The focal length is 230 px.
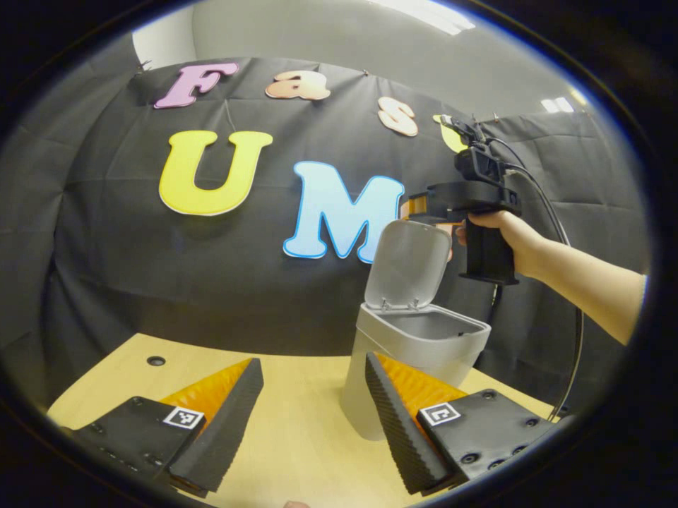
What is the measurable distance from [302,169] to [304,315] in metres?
0.532

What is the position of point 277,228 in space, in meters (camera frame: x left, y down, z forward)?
(0.185, -0.088, 0.667)

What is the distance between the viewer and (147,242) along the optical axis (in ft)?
1.700

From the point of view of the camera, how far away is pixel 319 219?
688 millimetres

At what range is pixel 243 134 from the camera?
616 millimetres

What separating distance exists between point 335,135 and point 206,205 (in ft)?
1.749

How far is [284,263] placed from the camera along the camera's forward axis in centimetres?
67.4

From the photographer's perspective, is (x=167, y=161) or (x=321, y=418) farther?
(x=167, y=161)

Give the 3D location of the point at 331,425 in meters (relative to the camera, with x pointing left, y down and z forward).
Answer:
(-0.002, 0.420, 0.357)

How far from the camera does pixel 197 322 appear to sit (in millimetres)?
594

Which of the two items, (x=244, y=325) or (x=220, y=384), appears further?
(x=244, y=325)

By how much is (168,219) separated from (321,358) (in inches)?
28.85

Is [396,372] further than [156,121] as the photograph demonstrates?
No

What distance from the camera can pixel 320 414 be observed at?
39.3 centimetres

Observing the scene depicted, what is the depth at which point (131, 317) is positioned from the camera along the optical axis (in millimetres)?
496

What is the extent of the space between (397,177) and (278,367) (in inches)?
34.09

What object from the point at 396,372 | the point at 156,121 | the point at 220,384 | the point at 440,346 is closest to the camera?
the point at 220,384

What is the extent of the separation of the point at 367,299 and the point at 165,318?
2.109ft

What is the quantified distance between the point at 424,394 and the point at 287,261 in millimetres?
628

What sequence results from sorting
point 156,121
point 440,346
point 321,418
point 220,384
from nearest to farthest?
point 220,384 < point 440,346 < point 321,418 < point 156,121

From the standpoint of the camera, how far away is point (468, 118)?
1054 mm

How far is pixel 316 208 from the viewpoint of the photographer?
2.246 feet

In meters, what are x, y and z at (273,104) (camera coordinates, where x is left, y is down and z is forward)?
(0.218, -0.640, 0.646)
